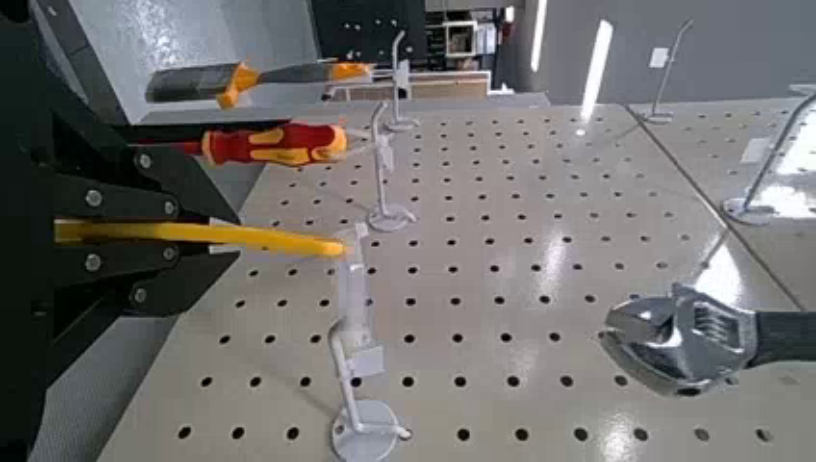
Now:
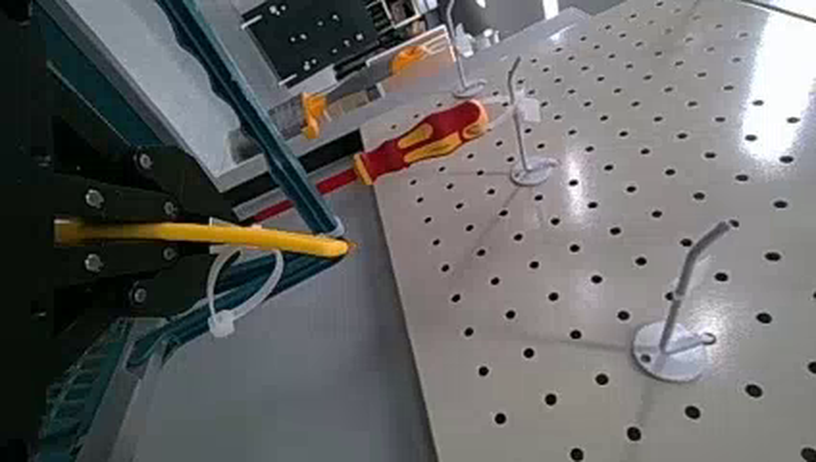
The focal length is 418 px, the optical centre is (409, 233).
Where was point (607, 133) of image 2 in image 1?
[473, 211]
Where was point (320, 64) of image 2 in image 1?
[363, 58]
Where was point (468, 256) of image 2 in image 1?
[279, 271]
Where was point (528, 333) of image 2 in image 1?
[269, 363]
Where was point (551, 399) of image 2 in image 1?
[238, 433]
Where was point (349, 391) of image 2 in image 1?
[106, 354]
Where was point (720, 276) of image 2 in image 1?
[460, 380]
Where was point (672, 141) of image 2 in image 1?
[517, 241]
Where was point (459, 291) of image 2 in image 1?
[247, 299]
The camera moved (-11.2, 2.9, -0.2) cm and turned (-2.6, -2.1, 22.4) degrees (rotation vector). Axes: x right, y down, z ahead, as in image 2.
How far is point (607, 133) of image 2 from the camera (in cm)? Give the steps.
In image 1: (473, 211)
Lens distortion: small
Corrected for the turn = (473, 211) rotated by (2.6, 2.1, -22.4) degrees = (472, 166)
Shift in x = 472 − 607 = -135 px
Pixels from centre = 472 − 409 = 63 px
Depth = (focal length × move right − pixels from centre × move ahead) ÷ shift = (418 × (-11.2) − 63 × (-0.2)) ÷ (-135) = (-4681.6 − (-12.6)) ÷ (-135) = -4669 ÷ (-135) = 34.6 cm
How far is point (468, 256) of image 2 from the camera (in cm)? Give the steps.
In image 1: (279, 271)
Lens distortion: small
Corrected for the turn = (279, 271) rotated by (2.6, 2.1, -22.4) degrees = (316, 295)
Shift in x = 316 − 468 = -152 px
Pixels from centre = 316 − 409 = -93 px
Depth = (focal length × move right − pixels from centre × move ahead) ÷ shift = (418 × (-11.2) − (-93) × (-0.2)) ÷ (-152) = (-4681.6 − 18.6) ÷ (-152) = -4700.2 ÷ (-152) = 30.9 cm
